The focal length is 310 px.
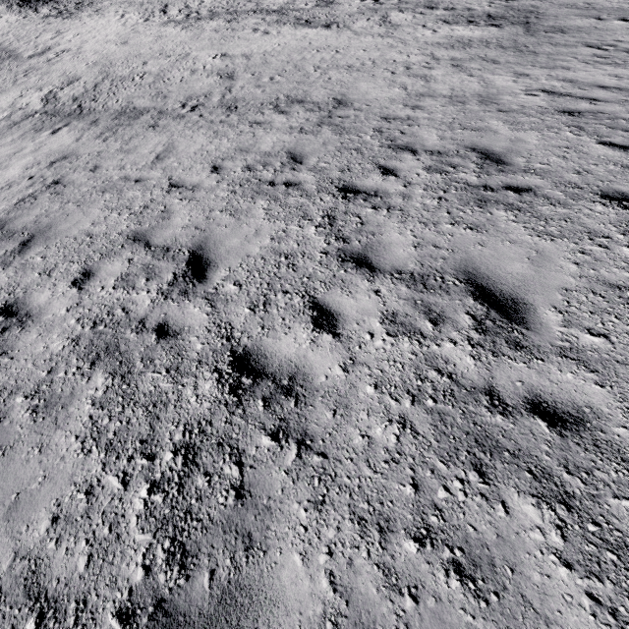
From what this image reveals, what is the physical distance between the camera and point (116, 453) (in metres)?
2.84

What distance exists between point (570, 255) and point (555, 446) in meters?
2.66

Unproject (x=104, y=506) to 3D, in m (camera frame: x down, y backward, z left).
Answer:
(1.54, -2.52, 1.68)

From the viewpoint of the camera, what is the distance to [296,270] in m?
4.45

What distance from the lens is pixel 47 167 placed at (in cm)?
959

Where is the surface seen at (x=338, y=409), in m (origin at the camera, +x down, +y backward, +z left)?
(0.87, -2.89, -0.22)

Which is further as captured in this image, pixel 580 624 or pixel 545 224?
pixel 545 224

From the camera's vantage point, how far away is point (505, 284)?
12.2 feet

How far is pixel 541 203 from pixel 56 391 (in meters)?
6.91

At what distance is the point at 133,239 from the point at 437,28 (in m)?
17.4

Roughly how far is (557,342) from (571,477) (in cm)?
132

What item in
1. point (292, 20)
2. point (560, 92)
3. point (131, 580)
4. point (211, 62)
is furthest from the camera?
point (292, 20)

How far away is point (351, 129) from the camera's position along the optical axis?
8258 mm

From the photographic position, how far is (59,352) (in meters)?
3.90

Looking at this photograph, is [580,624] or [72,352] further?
[72,352]

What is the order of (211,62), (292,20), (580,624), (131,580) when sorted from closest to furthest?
(580,624) < (131,580) < (211,62) < (292,20)

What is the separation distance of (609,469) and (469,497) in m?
1.05

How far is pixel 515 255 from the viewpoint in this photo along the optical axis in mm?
4055

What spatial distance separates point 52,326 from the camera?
14.1 ft

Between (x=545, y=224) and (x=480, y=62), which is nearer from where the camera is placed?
(x=545, y=224)

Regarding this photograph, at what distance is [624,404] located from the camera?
2592 millimetres

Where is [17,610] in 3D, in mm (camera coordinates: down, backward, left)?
(1982, -2104, 1988)

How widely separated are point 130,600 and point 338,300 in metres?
3.16
